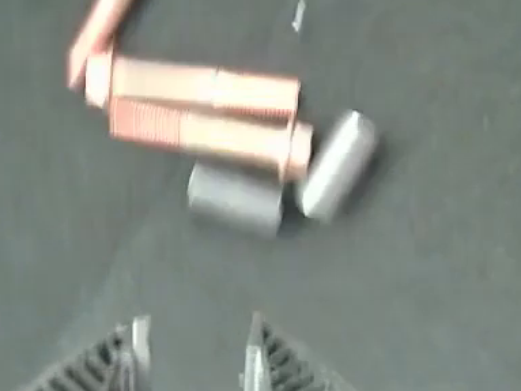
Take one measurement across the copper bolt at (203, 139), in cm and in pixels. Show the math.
True size ≈ 7.2 cm
Opposite edges: (111, 127), (309, 154)
Apparent size = √((309 − 111)² + (154 − 127)²) = 200 px
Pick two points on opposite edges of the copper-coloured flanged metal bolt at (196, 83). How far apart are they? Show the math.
True size ≈ 7.3 cm
Opposite edges: (87, 76), (298, 90)
Apparent size = √((298 − 87)² + (90 − 76)²) = 211 px
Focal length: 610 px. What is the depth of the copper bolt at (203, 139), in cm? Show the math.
Depth = focal length × true size ÷ apparent size = 610 × 7.2 ÷ 200 = 22.0 cm
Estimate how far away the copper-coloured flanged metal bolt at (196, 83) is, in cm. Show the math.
Depth = focal length × true size ÷ apparent size = 610 × 7.3 ÷ 211 = 21.1 cm
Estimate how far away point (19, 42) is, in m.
0.22
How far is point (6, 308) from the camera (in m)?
0.26
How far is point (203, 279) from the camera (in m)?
0.24
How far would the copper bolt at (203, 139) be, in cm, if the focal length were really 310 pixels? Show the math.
Depth = focal length × true size ÷ apparent size = 310 × 7.2 ÷ 200 = 11.2 cm
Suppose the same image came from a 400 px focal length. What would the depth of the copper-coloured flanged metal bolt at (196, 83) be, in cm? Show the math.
Depth = focal length × true size ÷ apparent size = 400 × 7.3 ÷ 211 = 13.8 cm
